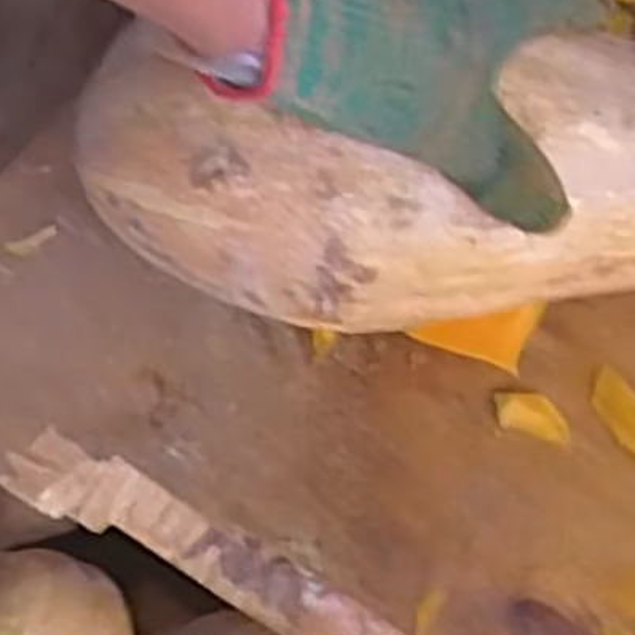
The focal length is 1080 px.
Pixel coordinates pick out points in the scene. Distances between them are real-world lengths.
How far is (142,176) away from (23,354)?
12.6cm

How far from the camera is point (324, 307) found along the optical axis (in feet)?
1.31

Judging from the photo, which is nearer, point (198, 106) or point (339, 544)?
point (198, 106)

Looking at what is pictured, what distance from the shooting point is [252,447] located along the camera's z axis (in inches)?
17.58

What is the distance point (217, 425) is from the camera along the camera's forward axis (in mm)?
452

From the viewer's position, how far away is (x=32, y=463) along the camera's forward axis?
44.7 centimetres

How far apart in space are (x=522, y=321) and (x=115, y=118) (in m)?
0.19

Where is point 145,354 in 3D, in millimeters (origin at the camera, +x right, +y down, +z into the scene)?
(-73, 16, 466)

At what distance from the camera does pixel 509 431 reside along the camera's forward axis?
44.6 cm

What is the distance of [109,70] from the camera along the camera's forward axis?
0.39 meters

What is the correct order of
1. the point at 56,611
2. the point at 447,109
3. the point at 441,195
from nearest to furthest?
the point at 447,109 < the point at 441,195 < the point at 56,611

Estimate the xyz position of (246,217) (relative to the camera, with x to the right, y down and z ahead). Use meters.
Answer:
(-0.024, -0.034, 0.371)

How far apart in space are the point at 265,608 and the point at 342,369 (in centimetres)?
10.4

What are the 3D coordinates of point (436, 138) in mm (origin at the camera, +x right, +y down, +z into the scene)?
(37, -56, 334)

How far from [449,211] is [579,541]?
5.80 inches

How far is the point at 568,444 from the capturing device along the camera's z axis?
1.451ft

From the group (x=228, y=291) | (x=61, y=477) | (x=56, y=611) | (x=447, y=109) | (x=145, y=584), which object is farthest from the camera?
(x=145, y=584)

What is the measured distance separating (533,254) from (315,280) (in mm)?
79

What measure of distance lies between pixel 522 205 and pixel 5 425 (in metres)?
0.23

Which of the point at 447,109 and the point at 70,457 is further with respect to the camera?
the point at 70,457

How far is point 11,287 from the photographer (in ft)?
1.59

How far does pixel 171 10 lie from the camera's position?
300mm

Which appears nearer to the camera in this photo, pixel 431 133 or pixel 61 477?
pixel 431 133
